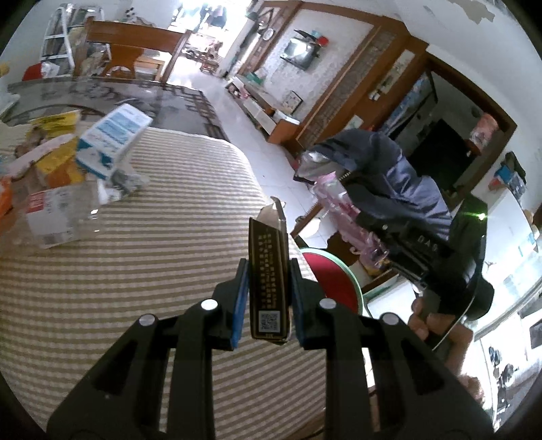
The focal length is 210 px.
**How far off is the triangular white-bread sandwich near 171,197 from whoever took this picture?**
No triangular white-bread sandwich in view, so I can't say.

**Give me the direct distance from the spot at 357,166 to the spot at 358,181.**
approx. 0.050 m

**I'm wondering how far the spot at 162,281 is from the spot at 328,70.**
approx. 2.994 m

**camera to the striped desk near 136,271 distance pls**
approx. 0.183 m

